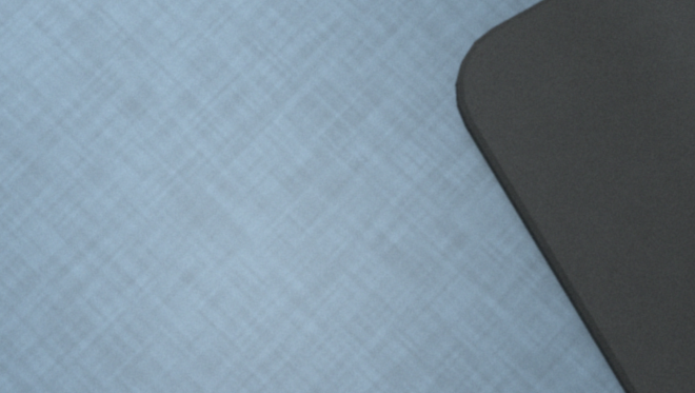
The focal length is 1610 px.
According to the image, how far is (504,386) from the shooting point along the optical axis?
1.845ft

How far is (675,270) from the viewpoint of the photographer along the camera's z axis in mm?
563

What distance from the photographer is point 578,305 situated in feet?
1.839

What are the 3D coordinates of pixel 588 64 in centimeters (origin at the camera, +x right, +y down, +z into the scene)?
(8.6, -4.7, 57.5)

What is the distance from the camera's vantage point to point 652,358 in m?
0.557

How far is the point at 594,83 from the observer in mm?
574

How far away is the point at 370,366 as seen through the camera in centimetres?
56.1

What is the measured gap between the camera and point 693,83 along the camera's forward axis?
1.890 feet

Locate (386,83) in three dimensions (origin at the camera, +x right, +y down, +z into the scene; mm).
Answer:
(14, -40, 579)

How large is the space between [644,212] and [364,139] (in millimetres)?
102

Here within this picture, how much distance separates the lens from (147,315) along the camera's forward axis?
55.9cm

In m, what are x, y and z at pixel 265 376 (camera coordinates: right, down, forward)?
(-0.028, 0.062, 0.558)

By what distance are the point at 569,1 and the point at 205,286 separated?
165 millimetres

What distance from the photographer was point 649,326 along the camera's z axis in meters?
0.559

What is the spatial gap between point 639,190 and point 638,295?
0.037 meters
